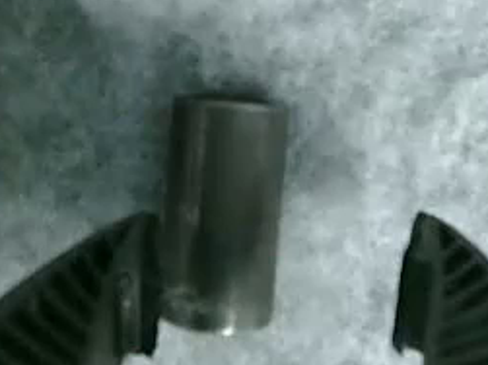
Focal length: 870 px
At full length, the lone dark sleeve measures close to 0.03 m.
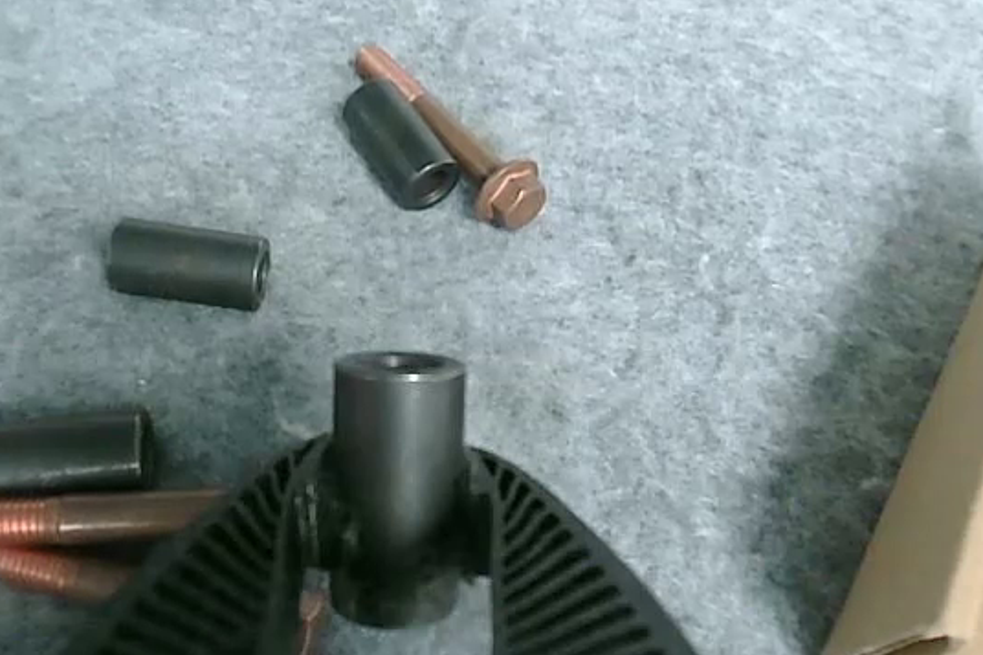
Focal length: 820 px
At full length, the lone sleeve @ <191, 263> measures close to 0.03 m.
